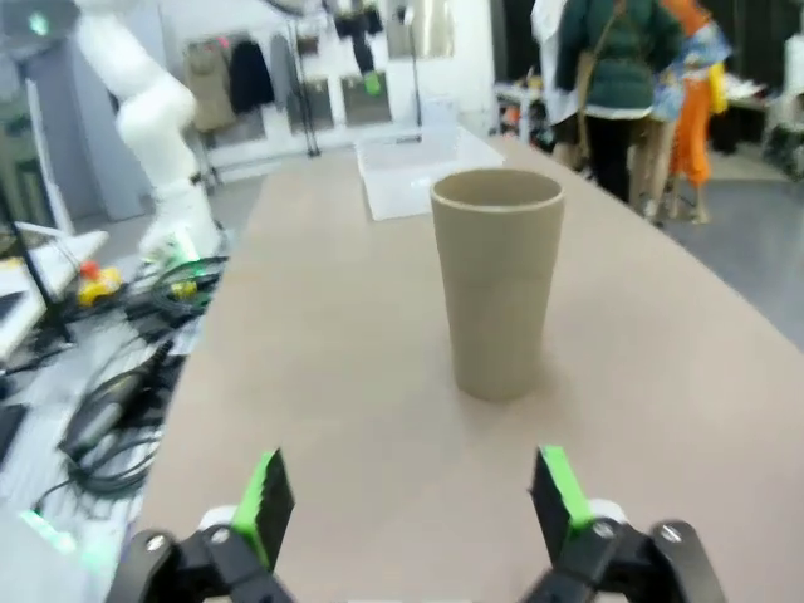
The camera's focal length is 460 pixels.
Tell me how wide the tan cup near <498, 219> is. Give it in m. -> Best guess: 0.071 m.
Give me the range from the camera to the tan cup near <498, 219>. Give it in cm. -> It's roughly 24.4 cm from the lens.
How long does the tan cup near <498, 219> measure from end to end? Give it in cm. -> Best guess, 16.8 cm.
